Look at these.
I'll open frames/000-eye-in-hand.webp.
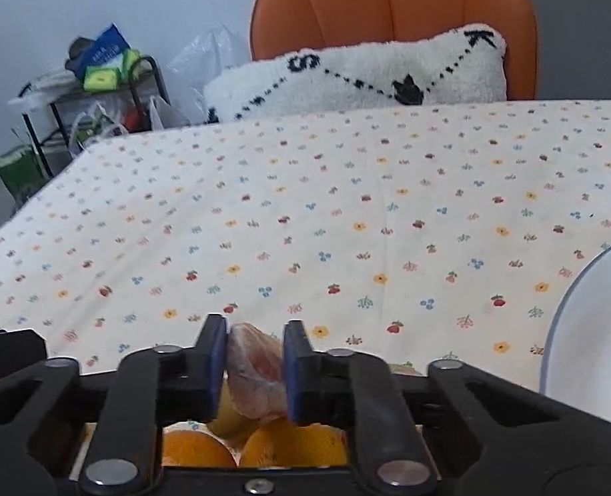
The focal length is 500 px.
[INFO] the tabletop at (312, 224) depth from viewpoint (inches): 13
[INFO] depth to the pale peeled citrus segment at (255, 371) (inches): 5
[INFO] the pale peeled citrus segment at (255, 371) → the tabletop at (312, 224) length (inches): 8
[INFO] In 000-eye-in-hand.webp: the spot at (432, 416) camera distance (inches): 3
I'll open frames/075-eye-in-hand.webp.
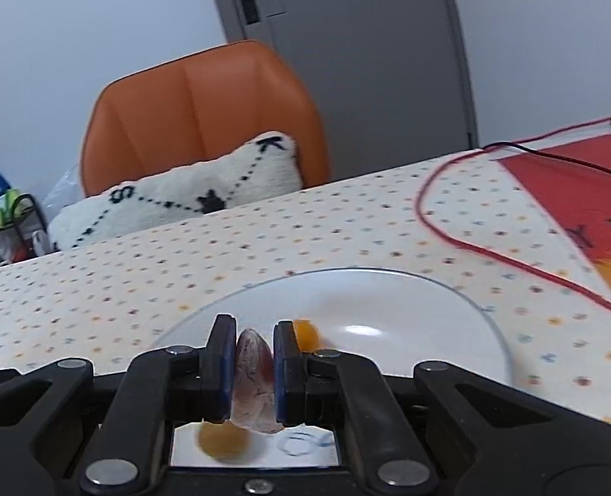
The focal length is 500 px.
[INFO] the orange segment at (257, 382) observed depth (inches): 5
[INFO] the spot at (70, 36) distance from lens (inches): 65
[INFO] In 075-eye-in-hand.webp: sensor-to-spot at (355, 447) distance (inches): 3
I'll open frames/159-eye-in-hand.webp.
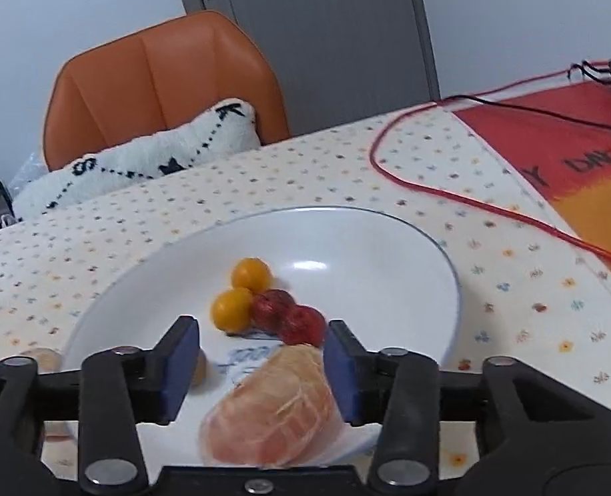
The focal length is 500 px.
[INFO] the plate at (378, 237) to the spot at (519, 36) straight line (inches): 45
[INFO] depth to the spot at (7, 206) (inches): 73
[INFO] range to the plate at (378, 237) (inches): 11
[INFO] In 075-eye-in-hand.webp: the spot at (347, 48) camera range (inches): 69
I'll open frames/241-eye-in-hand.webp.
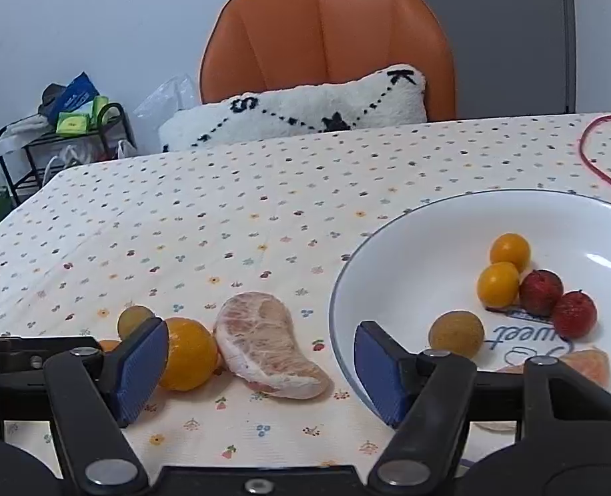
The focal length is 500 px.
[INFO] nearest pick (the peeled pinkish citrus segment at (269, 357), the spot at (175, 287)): peeled pinkish citrus segment at (269, 357)
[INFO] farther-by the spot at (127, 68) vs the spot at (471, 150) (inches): 56
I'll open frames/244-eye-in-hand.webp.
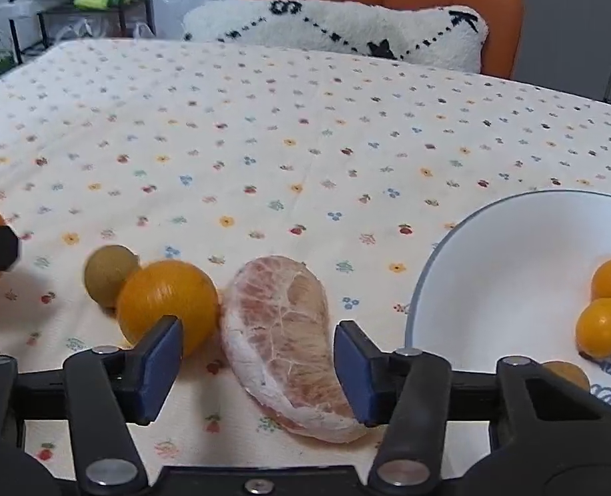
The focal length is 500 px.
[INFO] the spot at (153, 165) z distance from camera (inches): 11
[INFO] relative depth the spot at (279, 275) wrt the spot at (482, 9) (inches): -20
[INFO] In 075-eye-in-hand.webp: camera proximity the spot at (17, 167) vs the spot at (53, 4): spot at (53, 4)
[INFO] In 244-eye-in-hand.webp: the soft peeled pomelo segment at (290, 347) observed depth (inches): 7
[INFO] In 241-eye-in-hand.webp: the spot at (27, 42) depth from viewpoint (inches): 73
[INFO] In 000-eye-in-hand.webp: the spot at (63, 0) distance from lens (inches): 68
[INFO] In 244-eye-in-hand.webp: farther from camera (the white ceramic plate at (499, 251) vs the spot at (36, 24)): spot at (36, 24)
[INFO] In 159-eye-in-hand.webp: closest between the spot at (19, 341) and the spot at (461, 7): spot at (19, 341)
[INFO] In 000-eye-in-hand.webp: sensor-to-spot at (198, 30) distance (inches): 69
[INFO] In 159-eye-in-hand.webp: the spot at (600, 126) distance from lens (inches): 16
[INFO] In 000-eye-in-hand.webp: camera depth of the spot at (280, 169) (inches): 15
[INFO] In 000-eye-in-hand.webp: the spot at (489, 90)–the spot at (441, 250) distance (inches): 20
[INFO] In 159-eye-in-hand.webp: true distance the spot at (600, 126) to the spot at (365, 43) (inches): 61
